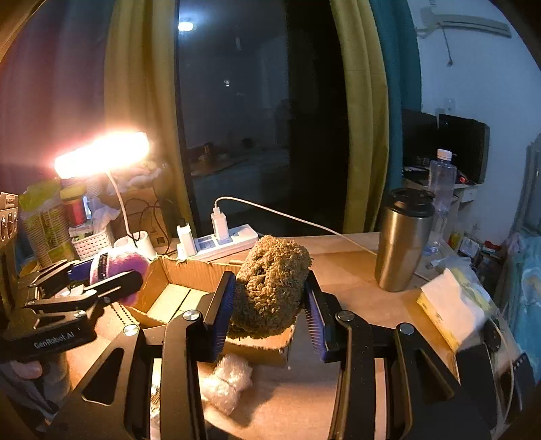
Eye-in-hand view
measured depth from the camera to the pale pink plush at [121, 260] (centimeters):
14
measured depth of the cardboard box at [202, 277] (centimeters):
34
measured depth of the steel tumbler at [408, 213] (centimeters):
24
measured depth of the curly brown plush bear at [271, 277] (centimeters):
10
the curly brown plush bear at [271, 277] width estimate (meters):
0.04
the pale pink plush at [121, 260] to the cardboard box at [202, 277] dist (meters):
0.21
